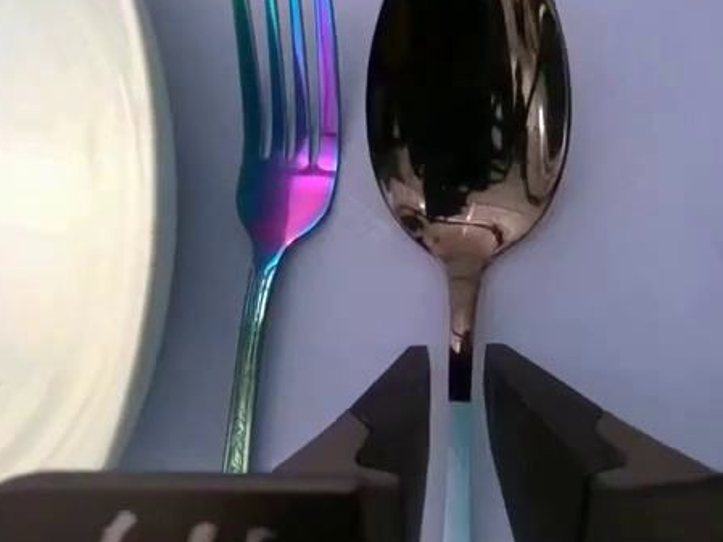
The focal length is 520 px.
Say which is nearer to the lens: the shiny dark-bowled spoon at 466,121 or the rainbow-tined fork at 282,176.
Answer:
shiny dark-bowled spoon
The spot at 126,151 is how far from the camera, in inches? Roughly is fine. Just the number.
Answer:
5
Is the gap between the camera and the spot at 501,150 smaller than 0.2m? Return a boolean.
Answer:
True
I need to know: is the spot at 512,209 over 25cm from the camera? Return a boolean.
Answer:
False
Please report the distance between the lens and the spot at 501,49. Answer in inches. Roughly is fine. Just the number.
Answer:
4
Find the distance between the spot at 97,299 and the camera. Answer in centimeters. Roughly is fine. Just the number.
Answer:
13
